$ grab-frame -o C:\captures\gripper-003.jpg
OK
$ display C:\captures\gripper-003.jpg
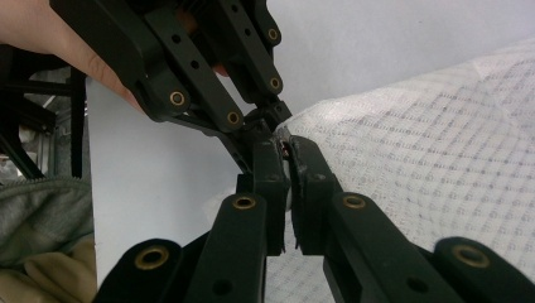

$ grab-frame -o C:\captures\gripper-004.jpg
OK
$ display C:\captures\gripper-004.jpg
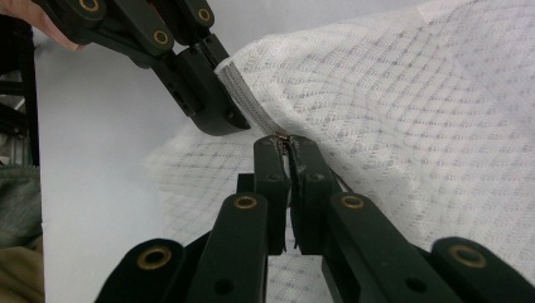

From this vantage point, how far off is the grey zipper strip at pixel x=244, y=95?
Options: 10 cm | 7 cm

10 cm

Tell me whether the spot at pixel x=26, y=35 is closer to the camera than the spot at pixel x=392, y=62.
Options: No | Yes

No

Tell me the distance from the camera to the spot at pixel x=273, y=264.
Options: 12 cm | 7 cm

12 cm

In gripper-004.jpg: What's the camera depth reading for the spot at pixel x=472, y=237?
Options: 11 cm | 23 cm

11 cm

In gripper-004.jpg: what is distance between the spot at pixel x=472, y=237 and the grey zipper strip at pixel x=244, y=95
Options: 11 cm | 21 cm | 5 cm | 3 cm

11 cm

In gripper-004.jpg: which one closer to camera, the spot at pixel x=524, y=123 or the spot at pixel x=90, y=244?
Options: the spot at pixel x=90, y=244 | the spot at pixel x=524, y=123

the spot at pixel x=524, y=123

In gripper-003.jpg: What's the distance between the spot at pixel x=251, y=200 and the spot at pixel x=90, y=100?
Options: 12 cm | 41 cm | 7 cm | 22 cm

22 cm

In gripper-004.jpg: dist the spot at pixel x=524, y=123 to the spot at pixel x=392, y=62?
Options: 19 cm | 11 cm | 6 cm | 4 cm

6 cm

